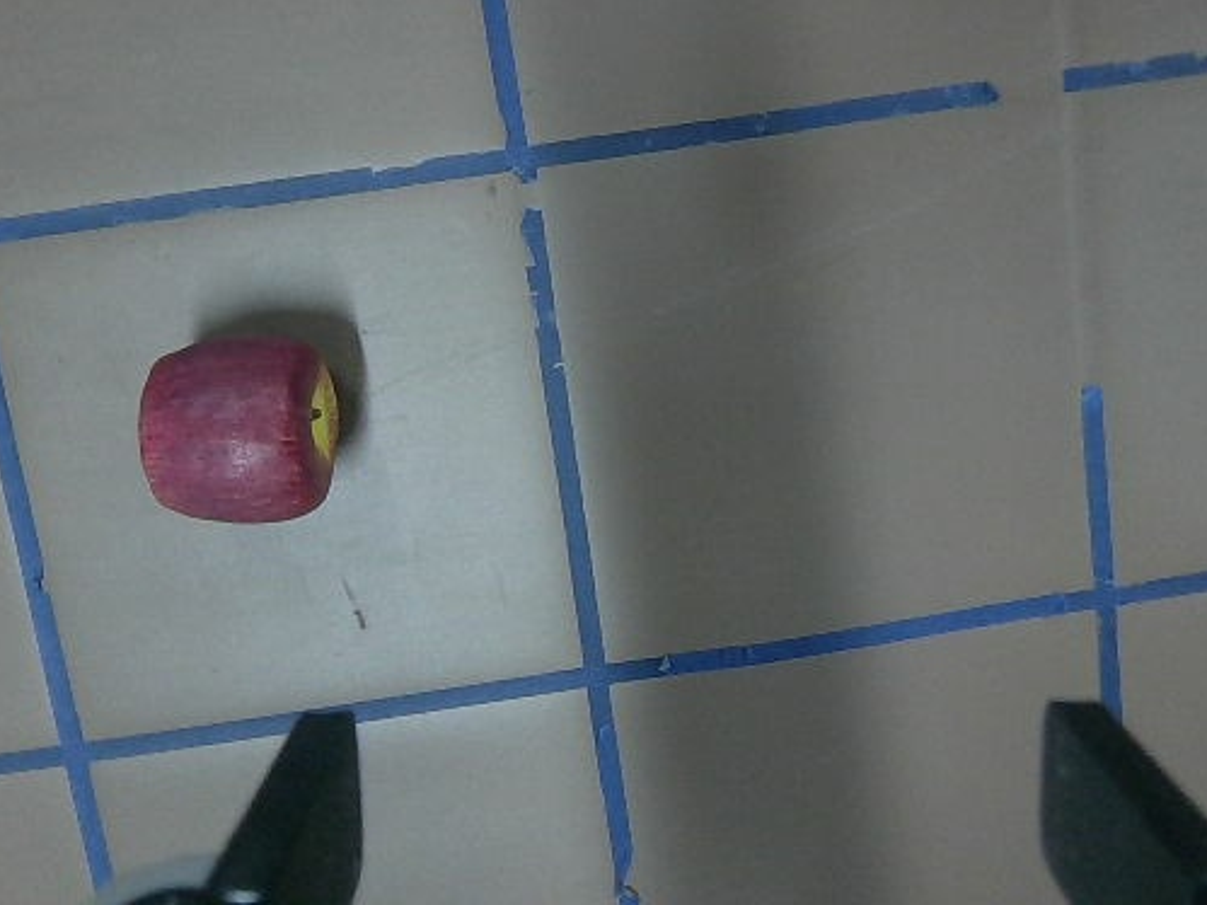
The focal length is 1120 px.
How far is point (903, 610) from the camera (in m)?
0.521
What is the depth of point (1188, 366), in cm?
50.8
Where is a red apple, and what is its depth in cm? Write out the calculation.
Pixel: (238, 431)
Edges: (139, 430), (339, 430)
Size in the image = 339 - 139 = 200 px
True size ~ 7.7 cm
Depth = focal length * true size / size in the image = 1120 * 7.7 / 200 = 43.1 cm
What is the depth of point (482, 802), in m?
0.526
